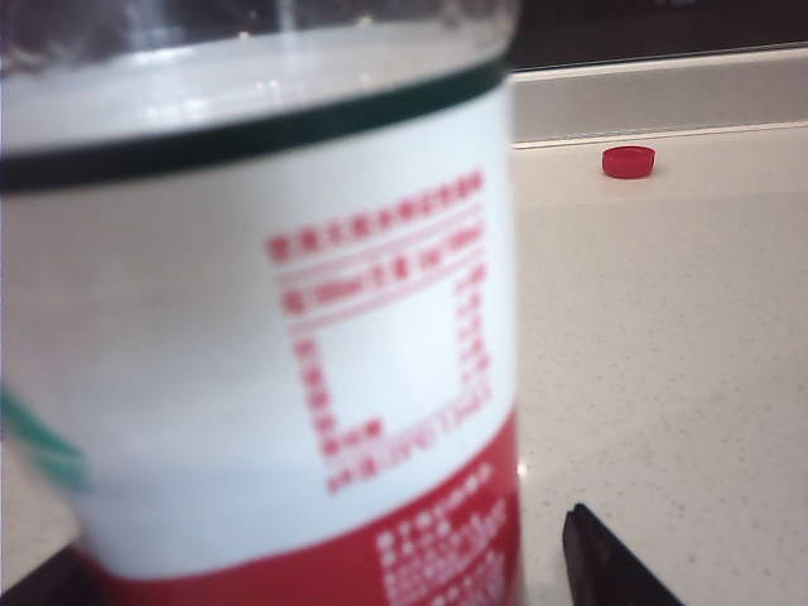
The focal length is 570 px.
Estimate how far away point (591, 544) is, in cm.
9.0
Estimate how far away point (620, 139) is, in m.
0.463
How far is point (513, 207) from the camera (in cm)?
36.7
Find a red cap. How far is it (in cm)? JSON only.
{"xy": [628, 160], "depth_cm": 38.6}
